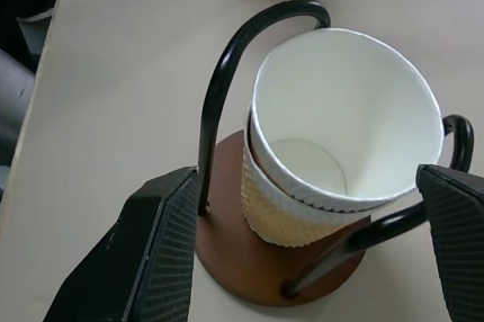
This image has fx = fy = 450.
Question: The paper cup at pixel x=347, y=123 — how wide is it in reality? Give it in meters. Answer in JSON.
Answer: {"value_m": 0.071}

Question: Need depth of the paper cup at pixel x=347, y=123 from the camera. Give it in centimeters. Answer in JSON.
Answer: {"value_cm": 21.7}

